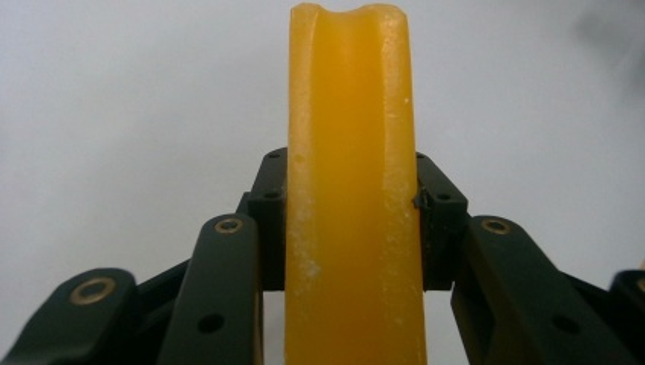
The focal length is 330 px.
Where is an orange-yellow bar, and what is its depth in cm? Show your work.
Pixel: (355, 294)
Endpoints: (288, 184), (416, 184)
Size in pixels = 416 - 288 = 128 px
Actual size ≈ 3.2 cm
Distance from the camera = focal length * actual size / size in pixels = 330 * 3.2 / 128 = 8.2 cm
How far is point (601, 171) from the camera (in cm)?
23.3
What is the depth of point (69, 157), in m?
0.179
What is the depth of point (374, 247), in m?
0.079
